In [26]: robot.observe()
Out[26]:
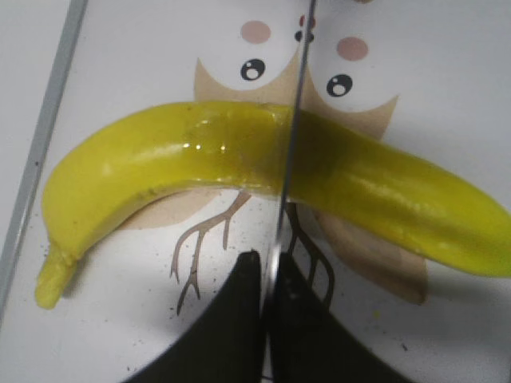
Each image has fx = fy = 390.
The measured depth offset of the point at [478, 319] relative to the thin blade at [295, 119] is 2.1 centimeters.
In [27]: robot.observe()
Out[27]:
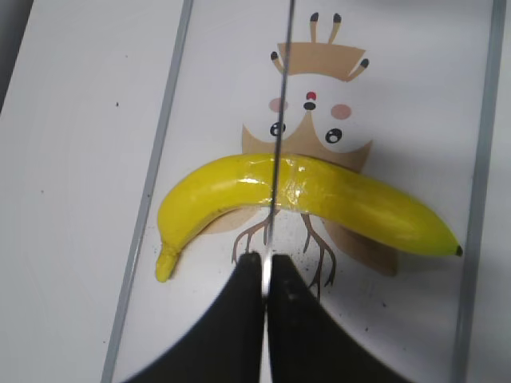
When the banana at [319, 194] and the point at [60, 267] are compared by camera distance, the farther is the point at [60, 267].
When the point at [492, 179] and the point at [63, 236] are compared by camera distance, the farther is the point at [63, 236].
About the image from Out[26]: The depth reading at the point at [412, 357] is 15.3 centimeters.
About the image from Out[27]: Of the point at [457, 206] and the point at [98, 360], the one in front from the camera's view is the point at [457, 206].
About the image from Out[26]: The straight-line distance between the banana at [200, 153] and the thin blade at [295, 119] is 3.4 centimeters.
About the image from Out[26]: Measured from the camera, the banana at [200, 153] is 13.3 centimeters away.
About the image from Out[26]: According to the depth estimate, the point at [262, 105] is 13.6 centimeters from the camera.
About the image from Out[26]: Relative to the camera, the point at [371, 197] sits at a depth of 13.0 centimeters.
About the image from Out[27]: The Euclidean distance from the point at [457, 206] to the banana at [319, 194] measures 8.6 centimeters.
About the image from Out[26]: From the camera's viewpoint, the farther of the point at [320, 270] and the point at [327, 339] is the point at [320, 270].
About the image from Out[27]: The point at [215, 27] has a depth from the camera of 29.2 centimeters.
